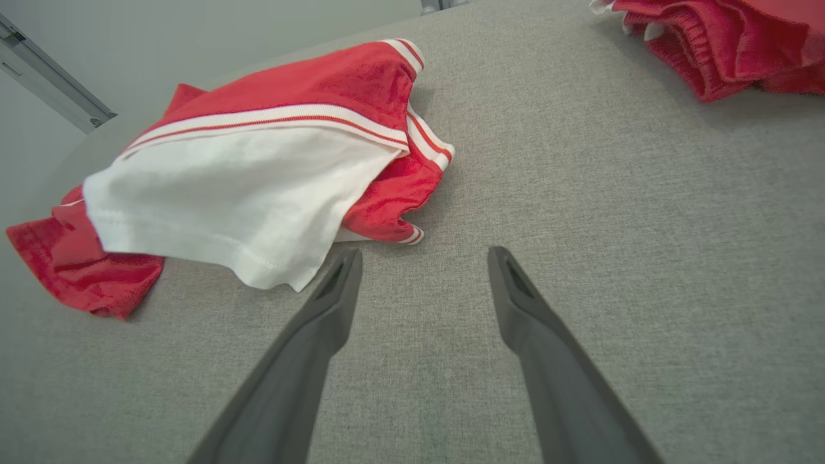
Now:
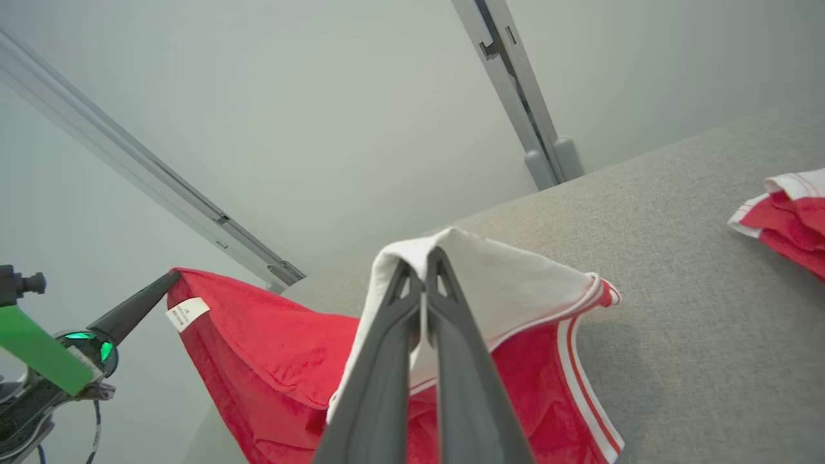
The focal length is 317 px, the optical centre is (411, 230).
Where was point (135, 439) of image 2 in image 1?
out of view
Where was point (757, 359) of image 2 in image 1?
[589, 105]
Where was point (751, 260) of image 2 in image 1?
[602, 41]
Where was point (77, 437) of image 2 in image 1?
out of view
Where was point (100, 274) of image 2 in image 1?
out of view
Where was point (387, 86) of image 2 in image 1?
out of view
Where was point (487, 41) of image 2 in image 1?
out of view
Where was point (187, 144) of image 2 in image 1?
out of view
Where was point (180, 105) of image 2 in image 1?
out of view
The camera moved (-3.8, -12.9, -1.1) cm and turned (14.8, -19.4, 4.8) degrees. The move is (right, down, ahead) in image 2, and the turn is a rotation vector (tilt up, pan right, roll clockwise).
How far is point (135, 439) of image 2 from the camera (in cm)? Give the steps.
In image 1: out of view, so can't triangulate
Estimated depth ~ 70.4 cm
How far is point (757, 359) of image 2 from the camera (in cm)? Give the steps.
In image 1: (589, 105)
Lens distortion: too large to triangulate
Estimated depth ~ 18.9 cm
